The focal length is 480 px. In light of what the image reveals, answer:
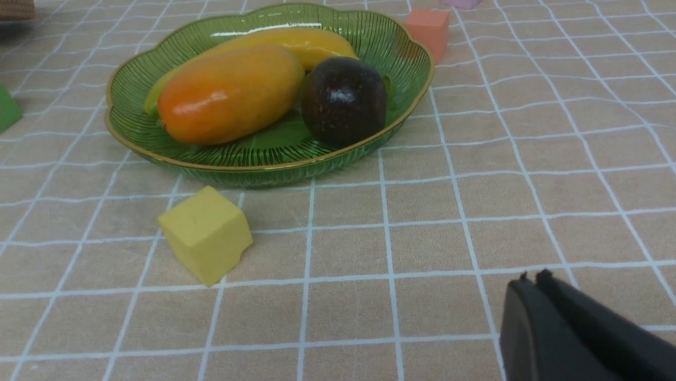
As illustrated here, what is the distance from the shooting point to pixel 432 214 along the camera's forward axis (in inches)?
11.80

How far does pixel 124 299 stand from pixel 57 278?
4.9cm

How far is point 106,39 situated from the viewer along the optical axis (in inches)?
20.76

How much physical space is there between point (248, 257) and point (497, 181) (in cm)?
16.8

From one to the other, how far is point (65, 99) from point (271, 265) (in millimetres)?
292

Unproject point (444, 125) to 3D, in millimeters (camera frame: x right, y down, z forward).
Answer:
(75, -57, 371)

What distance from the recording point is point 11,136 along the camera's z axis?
0.394m

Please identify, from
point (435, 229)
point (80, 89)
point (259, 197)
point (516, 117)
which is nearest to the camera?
point (435, 229)

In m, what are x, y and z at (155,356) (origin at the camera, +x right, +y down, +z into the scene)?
(-0.096, 0.079, 0.240)

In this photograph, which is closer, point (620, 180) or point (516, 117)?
point (620, 180)

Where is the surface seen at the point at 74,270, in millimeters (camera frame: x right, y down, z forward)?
(-162, 42, 285)

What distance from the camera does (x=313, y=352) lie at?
235 millimetres

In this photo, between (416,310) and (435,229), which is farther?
(435,229)

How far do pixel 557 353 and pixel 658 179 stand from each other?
286 millimetres

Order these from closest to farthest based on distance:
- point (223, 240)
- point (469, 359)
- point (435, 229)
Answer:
point (469, 359) < point (223, 240) < point (435, 229)

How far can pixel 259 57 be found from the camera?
349mm

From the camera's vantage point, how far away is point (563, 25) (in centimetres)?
47.9

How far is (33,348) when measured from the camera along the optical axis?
248mm

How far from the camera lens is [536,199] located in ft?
0.992

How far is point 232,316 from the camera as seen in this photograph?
0.835 feet

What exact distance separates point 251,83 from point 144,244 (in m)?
0.128

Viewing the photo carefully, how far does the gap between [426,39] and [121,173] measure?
275 mm
